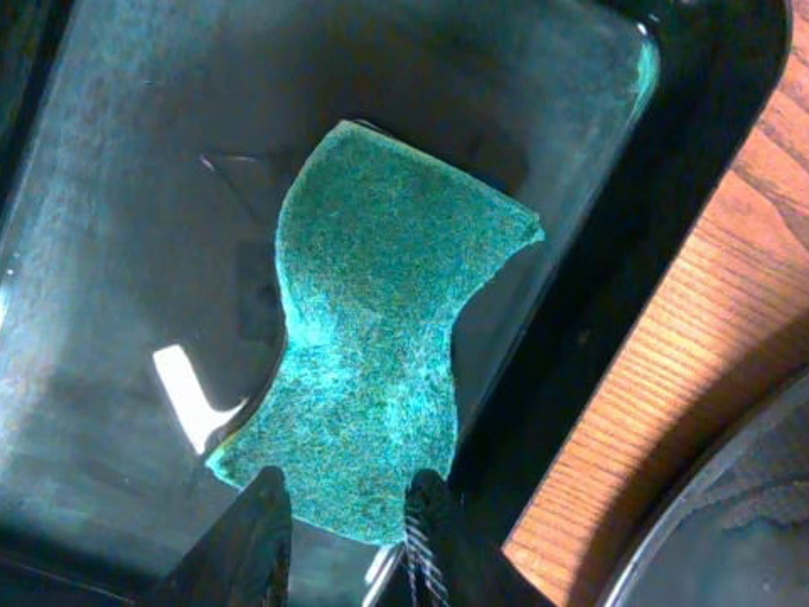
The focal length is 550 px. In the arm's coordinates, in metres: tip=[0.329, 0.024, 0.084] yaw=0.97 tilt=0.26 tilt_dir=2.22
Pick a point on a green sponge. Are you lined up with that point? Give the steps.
Green sponge: pixel (369, 321)
Spot straight below the gripper: (324, 363)
Gap right in the image ≈ 0.013 m
Gap up in the image ≈ 0.014 m
Image right, in the arm's axes = (cos(yaw), sin(yaw)) = (cos(0.97), sin(0.97)) = (0.565, 0.825)
Image up, in the arm's axes = (-sin(yaw), cos(yaw)) = (-0.825, 0.565)
Move = gap right × image right + gap up × image up = 0.013 × (0.565, 0.825) + 0.014 × (-0.825, 0.565) = (-0.004, 0.019) m
New position = tip + move = (0.329, 0.024) + (-0.004, 0.019) = (0.325, 0.043) m
Length of the move = √((-0.004)² + 0.019²) = 0.019 m
Lined up (within 0.02 m)? 0.019 < 0.02, so yes
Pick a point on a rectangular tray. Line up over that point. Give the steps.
Rectangular tray: pixel (58, 253)
Spot straight below the gripper: (324, 363)
Gap right in the image ≈ -0.085 m
Gap up in the image ≈ 0.032 m
Image right, in the arm's axes = (cos(yaw), sin(yaw)) = (cos(0.97), sin(0.97)) = (0.565, 0.825)
Image up, in the arm's axes = (-sin(yaw), cos(yaw)) = (-0.825, 0.565)
Move = gap right × image right + gap up × image up = -0.085 × (0.565, 0.825) + 0.032 × (-0.825, 0.565) = (-0.074, -0.052) m
New position = tip + move = (0.329, 0.024) + (-0.074, -0.052) = (0.255, -0.028) m
Length of the move = √((-0.074)² + (-0.052)²) = 0.090 m
Lined up before moving (within 0.02 m)? 0.090 ≥ 0.02, so no
